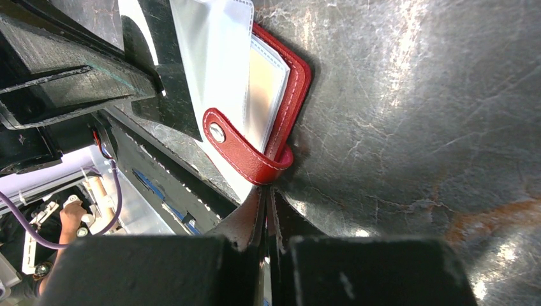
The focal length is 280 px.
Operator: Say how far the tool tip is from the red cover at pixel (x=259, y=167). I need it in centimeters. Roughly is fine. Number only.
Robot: 3
